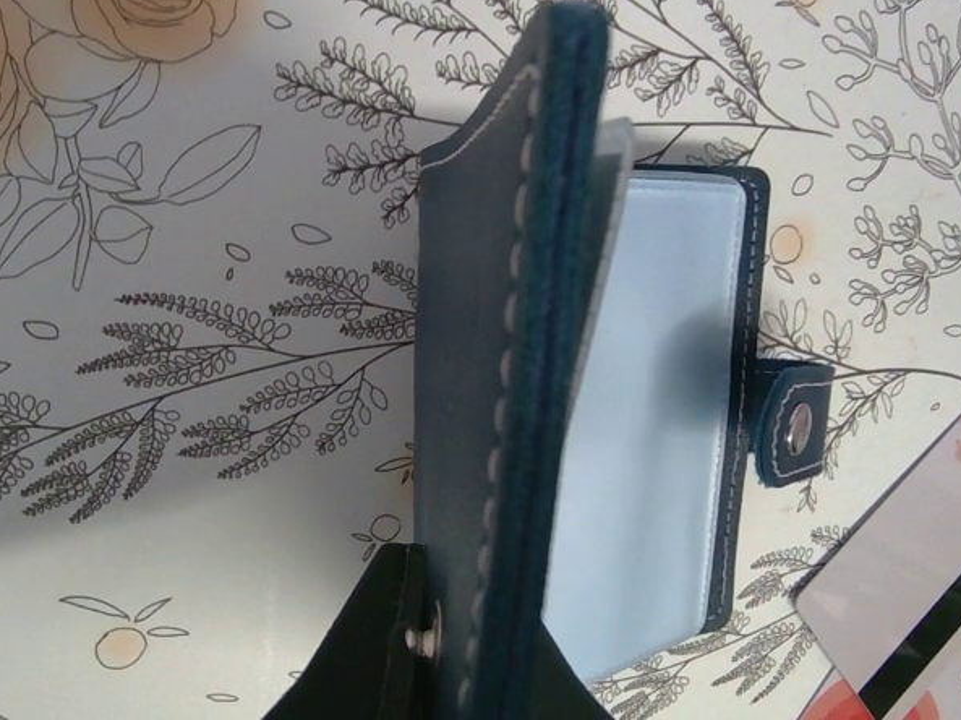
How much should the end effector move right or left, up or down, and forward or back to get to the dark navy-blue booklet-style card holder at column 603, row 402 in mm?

Approximately 30 mm to the right, 6 mm up and 38 mm forward.

